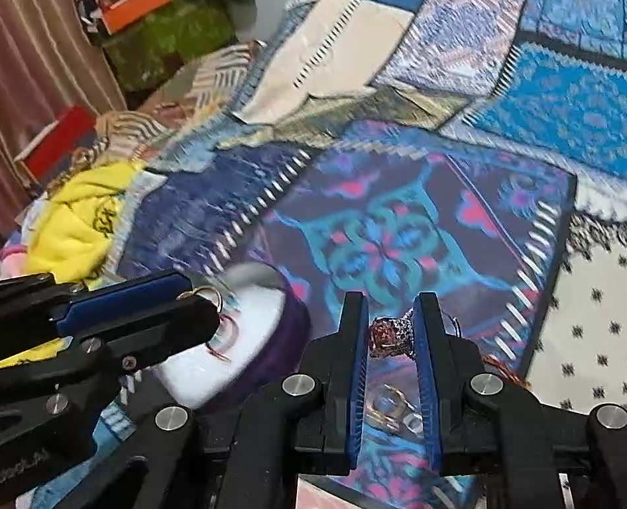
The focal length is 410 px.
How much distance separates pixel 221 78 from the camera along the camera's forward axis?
101.1cm

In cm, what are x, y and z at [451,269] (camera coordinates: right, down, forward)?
(7.9, 0.9, 22.7)

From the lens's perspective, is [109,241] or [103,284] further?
[109,241]

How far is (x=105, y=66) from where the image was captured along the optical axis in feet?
5.177

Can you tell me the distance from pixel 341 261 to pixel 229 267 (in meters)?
0.084

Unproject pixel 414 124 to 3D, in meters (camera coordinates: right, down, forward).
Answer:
(0.087, -0.114, 0.338)

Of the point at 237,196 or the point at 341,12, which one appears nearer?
the point at 237,196

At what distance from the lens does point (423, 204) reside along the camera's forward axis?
26.0cm

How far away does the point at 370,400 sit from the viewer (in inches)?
8.36

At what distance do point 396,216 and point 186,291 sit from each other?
149 mm

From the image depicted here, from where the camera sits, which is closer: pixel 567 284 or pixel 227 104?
pixel 567 284

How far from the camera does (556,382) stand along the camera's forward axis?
0.183 m

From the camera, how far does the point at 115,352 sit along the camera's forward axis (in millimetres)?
116

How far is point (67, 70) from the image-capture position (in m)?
1.487

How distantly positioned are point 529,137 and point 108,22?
1.566 m

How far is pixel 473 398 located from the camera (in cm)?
7.5

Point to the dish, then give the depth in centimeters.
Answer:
[258, 331], 21.9 centimeters

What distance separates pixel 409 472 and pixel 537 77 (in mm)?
487
